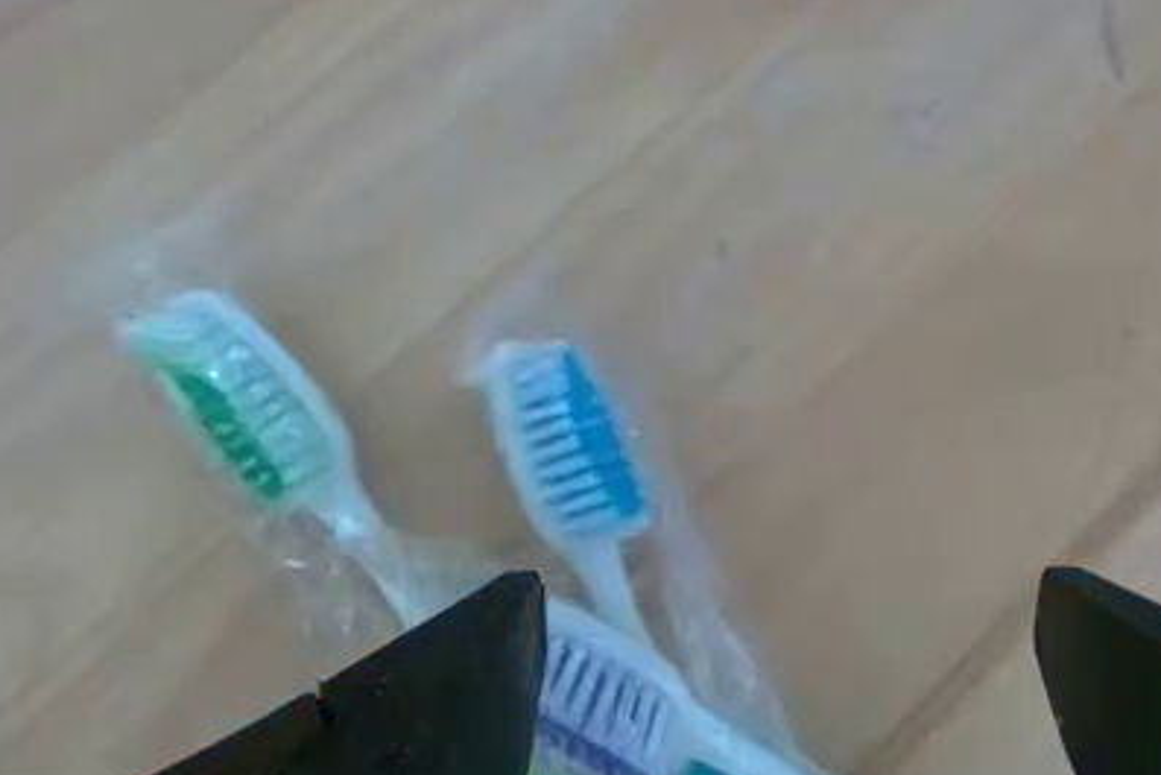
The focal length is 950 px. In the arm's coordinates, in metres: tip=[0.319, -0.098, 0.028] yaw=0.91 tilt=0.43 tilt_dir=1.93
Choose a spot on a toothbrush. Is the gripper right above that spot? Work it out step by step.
Toothbrush: at (557, 425)
Where the gripper would land: (711, 566)
Offset right in the picture ≈ -0.024 m
Offset up in the picture ≈ 0.021 m
Picture right, in the arm's axes = (cos(yaw), sin(yaw)) = (cos(0.91), sin(0.91)) = (0.614, 0.790)
Picture up, in the arm's axes = (-sin(yaw), cos(yaw)) = (-0.790, 0.614)
Move = offset right × picture right + offset up × picture up = -0.024 × (0.614, 0.790) + 0.021 × (-0.790, 0.614) = (-0.031, -0.006) m
Goal = tip + move = (0.319, -0.098) + (-0.031, -0.006) = (0.288, -0.104) m
Distance to move = √((-0.031)² + (-0.006)²) = 0.032 m
Lined up (within 0.02 m)? 0.032 ≥ 0.02, so no
